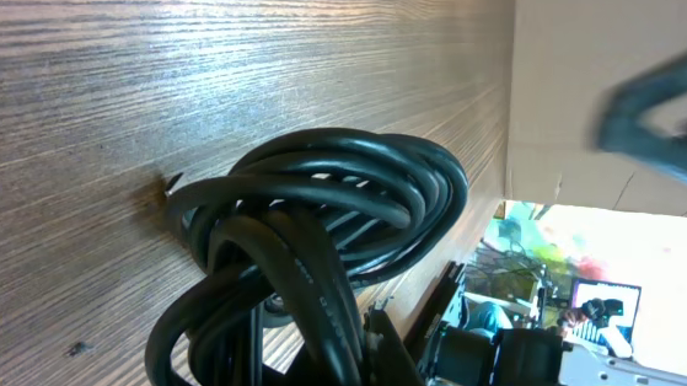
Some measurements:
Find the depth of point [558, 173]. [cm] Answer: Approximately 82.3 cm
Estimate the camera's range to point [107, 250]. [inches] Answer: Approximately 6.3 in
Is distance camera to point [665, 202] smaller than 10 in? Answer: No
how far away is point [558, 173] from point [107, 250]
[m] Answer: Approximately 0.862 m
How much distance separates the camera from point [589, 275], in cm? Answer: Approximately 227.5 cm
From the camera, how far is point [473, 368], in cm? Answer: Approximately 44.0 cm
